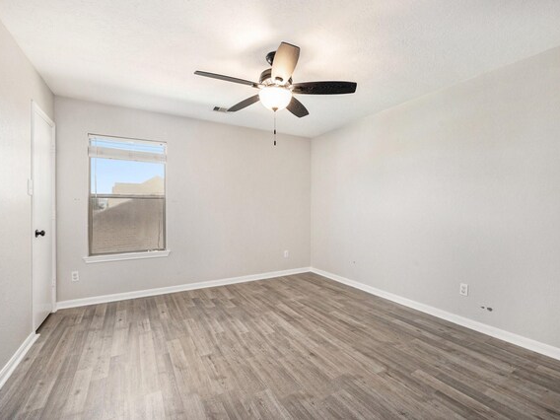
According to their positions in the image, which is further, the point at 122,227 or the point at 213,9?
the point at 122,227

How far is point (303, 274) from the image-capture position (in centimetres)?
493

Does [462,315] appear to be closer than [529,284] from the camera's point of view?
No

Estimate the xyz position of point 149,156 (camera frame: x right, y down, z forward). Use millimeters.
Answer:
(-1845, -757, 3754)

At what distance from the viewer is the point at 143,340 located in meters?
2.49

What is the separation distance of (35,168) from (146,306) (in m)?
1.92

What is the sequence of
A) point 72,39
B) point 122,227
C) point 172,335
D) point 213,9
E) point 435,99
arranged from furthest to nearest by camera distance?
point 122,227
point 435,99
point 172,335
point 72,39
point 213,9

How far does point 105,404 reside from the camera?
1.67m

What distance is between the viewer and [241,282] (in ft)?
14.4

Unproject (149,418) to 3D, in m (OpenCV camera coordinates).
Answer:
(-0.77, 1.23, 1.56)

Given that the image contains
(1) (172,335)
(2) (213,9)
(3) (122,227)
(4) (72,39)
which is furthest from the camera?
(3) (122,227)

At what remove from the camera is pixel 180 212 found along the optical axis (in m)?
3.97

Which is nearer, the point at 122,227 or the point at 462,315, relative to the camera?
the point at 462,315

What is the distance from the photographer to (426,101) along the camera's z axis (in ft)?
10.5

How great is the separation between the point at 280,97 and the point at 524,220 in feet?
7.98

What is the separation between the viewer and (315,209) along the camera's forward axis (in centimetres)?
508

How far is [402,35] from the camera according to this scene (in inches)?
81.2

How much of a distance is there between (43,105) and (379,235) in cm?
428

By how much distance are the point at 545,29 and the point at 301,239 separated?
3956 millimetres

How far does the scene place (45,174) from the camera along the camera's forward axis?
9.52ft

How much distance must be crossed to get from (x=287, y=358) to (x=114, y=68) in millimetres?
3085

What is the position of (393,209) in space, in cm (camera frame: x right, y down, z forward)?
(153, -1, 360)

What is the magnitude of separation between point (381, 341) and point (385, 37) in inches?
103
